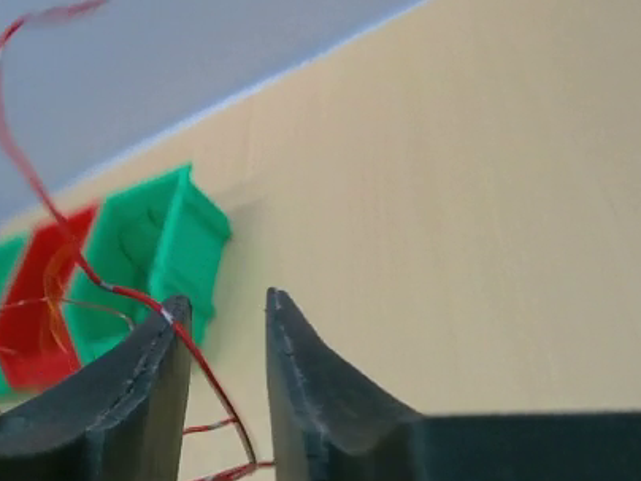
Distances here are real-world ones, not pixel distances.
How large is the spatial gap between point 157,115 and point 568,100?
0.521 meters

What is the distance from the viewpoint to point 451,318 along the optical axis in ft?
1.449

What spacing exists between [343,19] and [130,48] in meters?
0.258

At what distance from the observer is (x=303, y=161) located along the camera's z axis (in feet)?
2.117

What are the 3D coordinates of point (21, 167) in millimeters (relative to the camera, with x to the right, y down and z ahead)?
(-441, -108, 879)

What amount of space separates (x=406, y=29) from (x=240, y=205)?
26.1cm

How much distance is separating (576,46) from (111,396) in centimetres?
53.2

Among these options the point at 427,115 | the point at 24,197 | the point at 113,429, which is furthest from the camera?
the point at 24,197

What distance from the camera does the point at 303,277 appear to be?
0.545 metres

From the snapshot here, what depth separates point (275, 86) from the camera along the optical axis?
0.769m

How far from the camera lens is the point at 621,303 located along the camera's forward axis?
0.386 m

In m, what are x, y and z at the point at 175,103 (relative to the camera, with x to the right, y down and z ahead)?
(-0.191, -0.179, 0.804)

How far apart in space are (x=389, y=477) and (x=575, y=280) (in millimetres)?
398

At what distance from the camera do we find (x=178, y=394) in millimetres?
127

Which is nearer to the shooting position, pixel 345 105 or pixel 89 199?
pixel 345 105

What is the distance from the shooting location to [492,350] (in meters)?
0.412

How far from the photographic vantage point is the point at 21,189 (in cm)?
93.3

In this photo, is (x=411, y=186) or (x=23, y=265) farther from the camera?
(x=23, y=265)

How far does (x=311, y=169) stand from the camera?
631mm

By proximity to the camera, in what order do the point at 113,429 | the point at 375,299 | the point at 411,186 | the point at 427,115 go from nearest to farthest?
the point at 113,429 → the point at 375,299 → the point at 411,186 → the point at 427,115

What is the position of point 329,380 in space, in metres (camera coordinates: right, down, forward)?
(0.001, 0.020, 0.092)

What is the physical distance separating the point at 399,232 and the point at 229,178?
0.860ft

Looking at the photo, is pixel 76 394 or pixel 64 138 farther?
pixel 64 138
